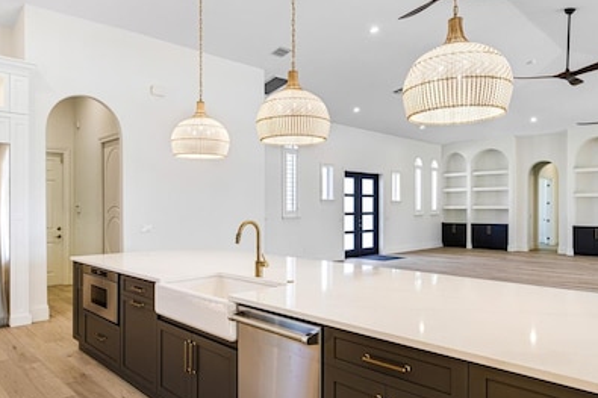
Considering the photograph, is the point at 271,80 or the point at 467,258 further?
the point at 467,258

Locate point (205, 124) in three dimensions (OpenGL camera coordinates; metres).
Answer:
(-0.76, 0.59, -3.45)

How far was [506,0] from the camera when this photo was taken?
5574 millimetres

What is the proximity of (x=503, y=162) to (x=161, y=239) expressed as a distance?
10.5 m

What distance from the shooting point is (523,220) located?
1244 cm

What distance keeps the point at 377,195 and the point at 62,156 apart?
7.48 meters

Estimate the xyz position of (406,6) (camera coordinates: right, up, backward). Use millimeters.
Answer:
(1315, 2367, -5551)

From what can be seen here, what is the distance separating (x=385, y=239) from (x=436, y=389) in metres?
10.4

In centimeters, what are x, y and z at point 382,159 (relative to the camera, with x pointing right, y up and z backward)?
(218, 102, -1163)

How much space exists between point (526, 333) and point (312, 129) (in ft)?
5.26

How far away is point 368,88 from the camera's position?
8259mm

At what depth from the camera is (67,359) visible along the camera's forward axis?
3.51 meters

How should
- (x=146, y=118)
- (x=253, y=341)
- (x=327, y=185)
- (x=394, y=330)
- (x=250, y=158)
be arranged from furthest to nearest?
1. (x=327, y=185)
2. (x=250, y=158)
3. (x=146, y=118)
4. (x=253, y=341)
5. (x=394, y=330)

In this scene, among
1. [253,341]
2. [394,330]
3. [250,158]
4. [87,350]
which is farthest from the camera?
[250,158]

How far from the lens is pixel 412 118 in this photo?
2.15 metres

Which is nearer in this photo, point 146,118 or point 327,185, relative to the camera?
point 146,118

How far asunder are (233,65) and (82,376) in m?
4.88

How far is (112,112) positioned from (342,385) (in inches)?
190

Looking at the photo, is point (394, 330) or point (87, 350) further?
point (87, 350)

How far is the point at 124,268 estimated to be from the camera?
3.11 metres

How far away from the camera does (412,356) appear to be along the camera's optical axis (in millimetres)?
1492

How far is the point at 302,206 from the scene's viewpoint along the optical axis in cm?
945

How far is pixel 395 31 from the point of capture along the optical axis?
245 inches
